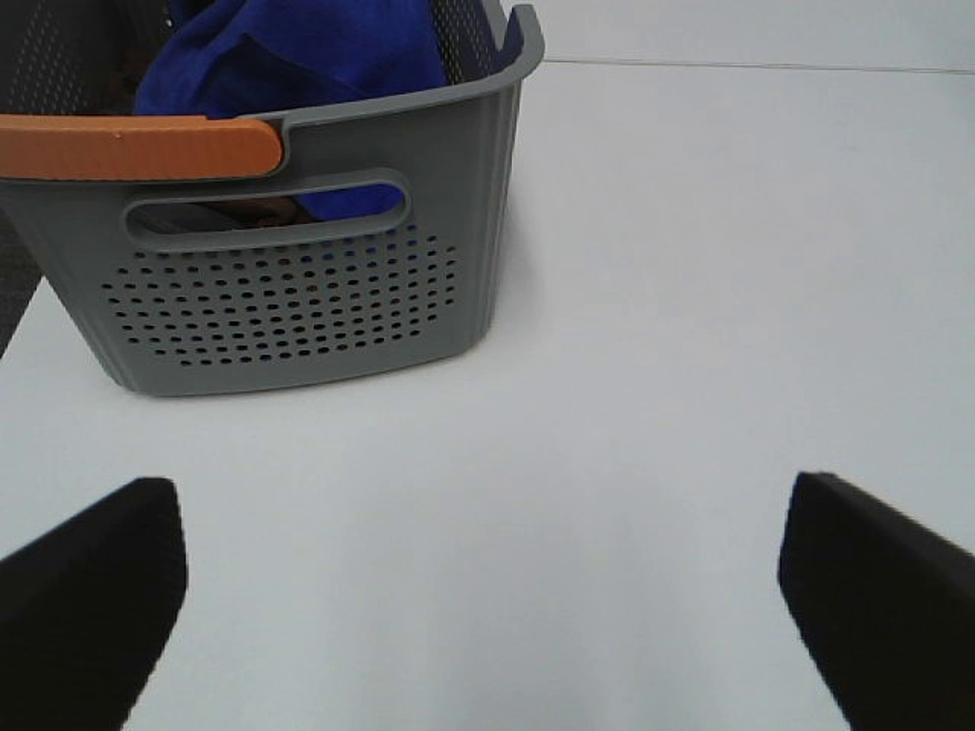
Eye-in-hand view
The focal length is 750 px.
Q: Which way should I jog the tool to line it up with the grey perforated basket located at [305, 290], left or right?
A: left
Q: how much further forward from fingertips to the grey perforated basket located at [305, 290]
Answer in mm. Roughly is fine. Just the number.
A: 262
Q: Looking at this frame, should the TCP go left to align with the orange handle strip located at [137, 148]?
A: Yes
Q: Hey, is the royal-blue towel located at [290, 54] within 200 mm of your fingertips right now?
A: No
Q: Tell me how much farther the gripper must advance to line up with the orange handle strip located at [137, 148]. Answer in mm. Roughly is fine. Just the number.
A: 199
